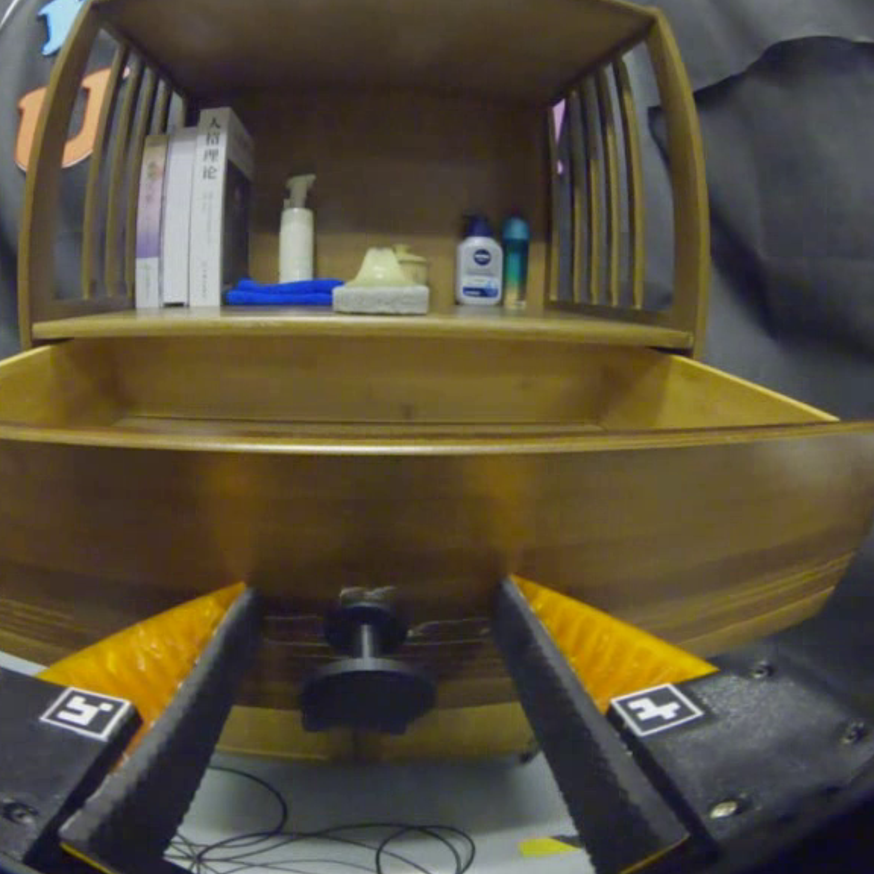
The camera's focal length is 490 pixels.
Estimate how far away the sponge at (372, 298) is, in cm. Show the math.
Actual size: about 7.1 cm
Edges: (332, 298), (428, 300)
Apparent size = sqrt((428 - 332)^2 + (300 - 298)^2) = 96 px
Distance = focal length * actual size / apparent size = 490 * 7.1 / 96 = 36.2 cm
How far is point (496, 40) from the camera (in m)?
0.39
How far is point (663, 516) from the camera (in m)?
0.14
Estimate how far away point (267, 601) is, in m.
0.14
